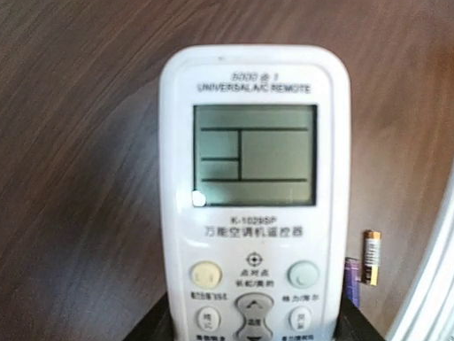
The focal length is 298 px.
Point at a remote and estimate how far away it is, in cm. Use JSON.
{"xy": [254, 197], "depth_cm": 7.1}
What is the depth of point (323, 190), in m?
0.071
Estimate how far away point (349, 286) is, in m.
0.202
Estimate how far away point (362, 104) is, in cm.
24.2
